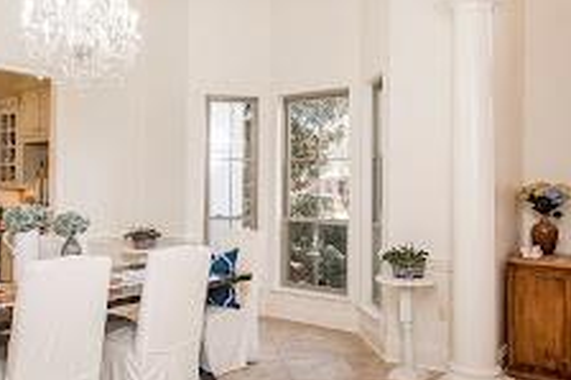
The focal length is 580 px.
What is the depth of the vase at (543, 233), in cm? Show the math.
Opposite edges: (545, 215), (545, 256)
Real size ~ 28.8 cm
Apparent size = 256 - 215 = 41 px
Distance from the camera = focal length * real size / apparent size = 580 * 28.8 / 41 = 407.4 cm
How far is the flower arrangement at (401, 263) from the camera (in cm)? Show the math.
Opposite edges: (380, 257), (428, 257)
Real size ~ 32.9 cm
Apparent size = 428 - 380 = 48 px
Distance from the camera = focal length * real size / apparent size = 580 * 32.9 / 48 = 397.5 cm
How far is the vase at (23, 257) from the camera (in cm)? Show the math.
Opposite edges: (17, 232), (17, 284)
Real size ~ 27.5 cm
Apparent size = 284 - 232 = 52 px
Distance from the camera = focal length * real size / apparent size = 580 * 27.5 / 52 = 306.7 cm
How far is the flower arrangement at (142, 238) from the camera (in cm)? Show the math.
Opposite edges: (125, 241), (160, 233)
Real size ~ 35.0 cm
Apparent size = sqrt((160 - 125)**2 + (241 - 233)**2) = 36 px
Distance from the camera = focal length * real size / apparent size = 580 * 35.0 / 36 = 563.9 cm
